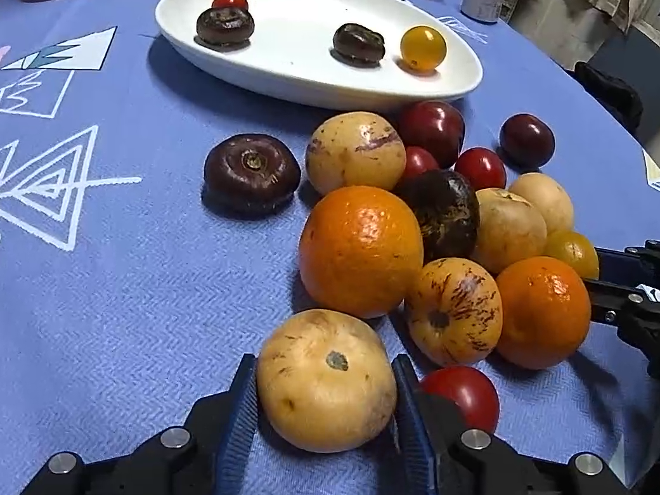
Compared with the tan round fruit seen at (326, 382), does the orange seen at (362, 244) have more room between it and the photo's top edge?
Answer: no
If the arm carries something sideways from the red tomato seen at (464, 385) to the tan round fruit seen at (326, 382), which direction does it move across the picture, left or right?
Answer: left
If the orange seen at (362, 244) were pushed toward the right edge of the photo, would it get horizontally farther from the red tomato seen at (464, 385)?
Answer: no
